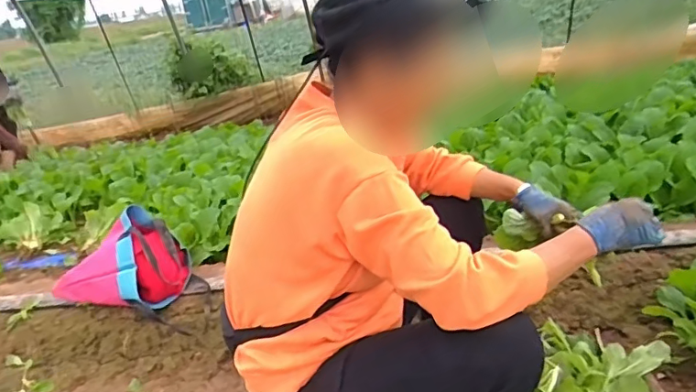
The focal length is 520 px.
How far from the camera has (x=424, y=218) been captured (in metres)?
0.749

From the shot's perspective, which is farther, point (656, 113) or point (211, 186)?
point (211, 186)

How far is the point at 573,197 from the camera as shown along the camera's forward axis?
1.600 m

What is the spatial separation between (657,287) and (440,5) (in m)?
0.992

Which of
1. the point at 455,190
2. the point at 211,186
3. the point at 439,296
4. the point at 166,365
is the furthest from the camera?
the point at 211,186

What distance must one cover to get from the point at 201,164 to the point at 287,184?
5.596 feet

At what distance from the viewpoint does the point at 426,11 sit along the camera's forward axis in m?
0.765

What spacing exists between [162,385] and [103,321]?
32.8 centimetres

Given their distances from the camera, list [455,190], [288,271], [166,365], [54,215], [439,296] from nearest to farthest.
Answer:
[439,296] < [288,271] < [455,190] < [166,365] < [54,215]

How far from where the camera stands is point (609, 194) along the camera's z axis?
5.037 ft

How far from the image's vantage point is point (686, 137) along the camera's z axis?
1.655 meters

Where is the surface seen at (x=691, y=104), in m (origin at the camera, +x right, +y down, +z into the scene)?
(1.235, -0.327, 1.872)

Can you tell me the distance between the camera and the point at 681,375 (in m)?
1.152

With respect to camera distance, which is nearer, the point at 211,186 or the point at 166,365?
the point at 166,365

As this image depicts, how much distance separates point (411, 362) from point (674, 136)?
4.449ft

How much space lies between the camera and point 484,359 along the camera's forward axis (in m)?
0.725

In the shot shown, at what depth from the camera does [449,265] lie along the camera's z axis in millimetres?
725

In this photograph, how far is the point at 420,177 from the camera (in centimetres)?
111.8

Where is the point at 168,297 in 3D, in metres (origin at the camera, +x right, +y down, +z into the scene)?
(-0.524, 0.296, 1.524)

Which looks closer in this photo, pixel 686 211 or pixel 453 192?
pixel 453 192

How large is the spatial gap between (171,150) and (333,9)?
207.0 centimetres

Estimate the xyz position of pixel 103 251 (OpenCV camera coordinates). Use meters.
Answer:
(-0.746, 0.169, 1.587)

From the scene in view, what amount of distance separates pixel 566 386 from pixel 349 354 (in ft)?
1.602
